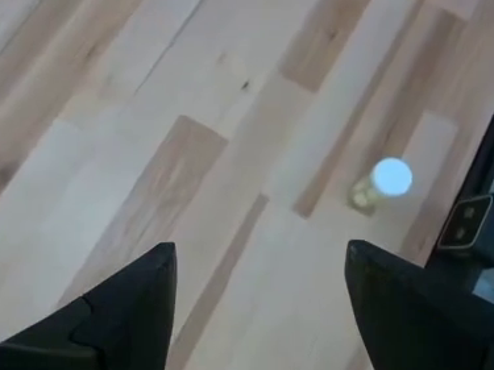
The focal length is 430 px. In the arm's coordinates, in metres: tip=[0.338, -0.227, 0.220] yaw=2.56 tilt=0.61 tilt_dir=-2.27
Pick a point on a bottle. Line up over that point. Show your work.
Bottle: pixel (385, 183)
Where the gripper would land: (214, 286)
Error right in the image ≈ 0.112 m
Error up in the image ≈ 0.066 m
Image right, in the arm's axes = (cos(yaw), sin(yaw)) = (cos(2.56), sin(2.56)) = (-0.836, 0.549)
Image up, in the arm's axes = (-sin(yaw), cos(yaw)) = (-0.549, -0.836)
Move = error right · image right + error up · image up = 0.112 · (-0.836, 0.549) + 0.066 · (-0.549, -0.836) = (-0.130, 0.006) m
Goal = tip + move = (0.338, -0.227) + (-0.130, 0.006) = (0.208, -0.221) m
Distance to move = √((-0.130)² + 0.006²) = 0.130 m
Lined up to begin with (within 0.02 m)? 0.130 ≥ 0.02, so no
